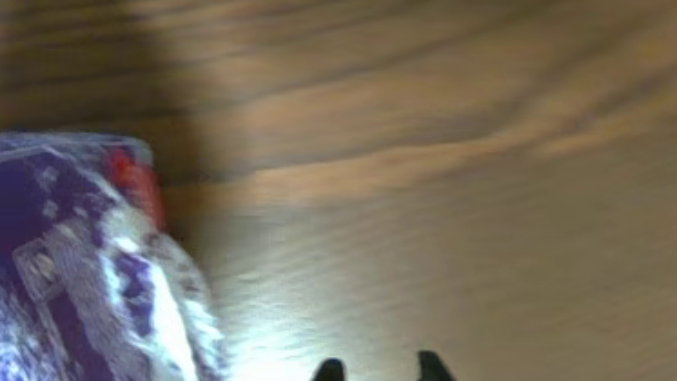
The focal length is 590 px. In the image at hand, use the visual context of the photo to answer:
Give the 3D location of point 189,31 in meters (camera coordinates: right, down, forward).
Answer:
(-0.052, -0.056, 0.211)

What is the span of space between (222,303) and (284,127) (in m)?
0.07

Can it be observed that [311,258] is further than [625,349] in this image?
No

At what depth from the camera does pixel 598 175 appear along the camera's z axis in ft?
0.78

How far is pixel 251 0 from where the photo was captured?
0.21 meters

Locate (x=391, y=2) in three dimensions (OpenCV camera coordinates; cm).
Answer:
(2.0, -7.0, 21.8)

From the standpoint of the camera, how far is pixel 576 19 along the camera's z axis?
0.23 metres

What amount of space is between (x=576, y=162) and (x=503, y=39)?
5.8cm

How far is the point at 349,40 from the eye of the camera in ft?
0.71

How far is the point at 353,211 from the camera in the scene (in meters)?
0.23

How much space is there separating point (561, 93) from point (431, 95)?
54 millimetres

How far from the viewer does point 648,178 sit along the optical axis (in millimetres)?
240

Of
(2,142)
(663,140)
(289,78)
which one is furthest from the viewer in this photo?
(663,140)

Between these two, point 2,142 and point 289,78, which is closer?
point 2,142

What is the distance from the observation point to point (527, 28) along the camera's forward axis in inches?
8.89

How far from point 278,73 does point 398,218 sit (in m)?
0.07

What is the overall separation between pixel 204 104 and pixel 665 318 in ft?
0.70

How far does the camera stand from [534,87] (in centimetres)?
22.9

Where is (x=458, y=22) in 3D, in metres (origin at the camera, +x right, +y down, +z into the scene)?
(0.046, -0.064, 0.222)

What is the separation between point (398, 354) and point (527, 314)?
56 millimetres

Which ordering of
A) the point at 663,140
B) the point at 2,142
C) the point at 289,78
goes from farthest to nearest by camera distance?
the point at 663,140
the point at 289,78
the point at 2,142

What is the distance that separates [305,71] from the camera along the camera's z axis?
0.713ft

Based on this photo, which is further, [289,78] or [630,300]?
[630,300]
